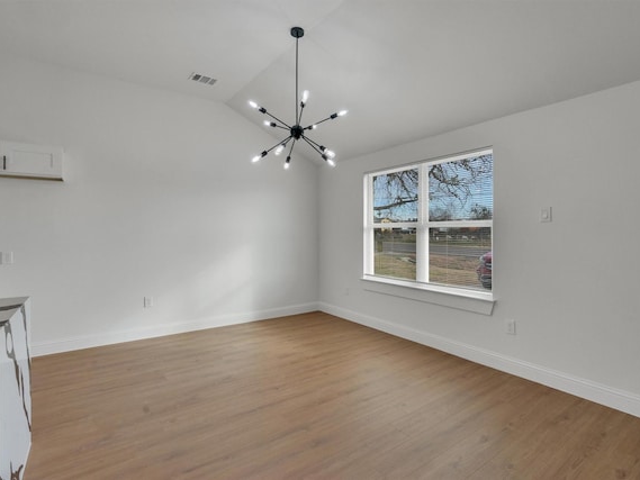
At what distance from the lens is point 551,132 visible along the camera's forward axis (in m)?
2.98

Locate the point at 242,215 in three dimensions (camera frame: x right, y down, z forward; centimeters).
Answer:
(-115, -37, 510)

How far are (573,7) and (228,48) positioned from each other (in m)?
2.92

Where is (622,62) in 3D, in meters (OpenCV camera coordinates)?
(2.17, -1.27, 2.44)

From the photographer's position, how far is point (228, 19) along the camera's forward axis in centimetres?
307

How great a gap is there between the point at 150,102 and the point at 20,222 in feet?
6.52

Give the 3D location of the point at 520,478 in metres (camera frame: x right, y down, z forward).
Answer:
(1.09, 1.30, 1.87)

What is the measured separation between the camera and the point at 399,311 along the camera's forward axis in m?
4.43

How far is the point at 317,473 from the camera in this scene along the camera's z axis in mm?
1905

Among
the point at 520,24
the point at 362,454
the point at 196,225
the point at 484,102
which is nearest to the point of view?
the point at 362,454

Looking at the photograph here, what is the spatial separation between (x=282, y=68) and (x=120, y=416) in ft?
11.8

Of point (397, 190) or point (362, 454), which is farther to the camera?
point (397, 190)

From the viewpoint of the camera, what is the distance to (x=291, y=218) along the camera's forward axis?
18.3 feet

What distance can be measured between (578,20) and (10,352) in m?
3.83

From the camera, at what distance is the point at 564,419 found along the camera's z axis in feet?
8.04

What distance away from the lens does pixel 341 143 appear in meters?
4.87

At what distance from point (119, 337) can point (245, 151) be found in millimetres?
2989

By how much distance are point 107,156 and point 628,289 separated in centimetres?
528

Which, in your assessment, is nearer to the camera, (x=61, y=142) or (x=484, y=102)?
(x=484, y=102)

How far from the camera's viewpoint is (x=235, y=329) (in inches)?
187

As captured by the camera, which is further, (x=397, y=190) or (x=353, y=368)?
(x=397, y=190)

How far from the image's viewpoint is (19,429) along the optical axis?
181 cm

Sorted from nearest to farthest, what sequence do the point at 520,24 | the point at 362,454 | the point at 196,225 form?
the point at 362,454 → the point at 520,24 → the point at 196,225
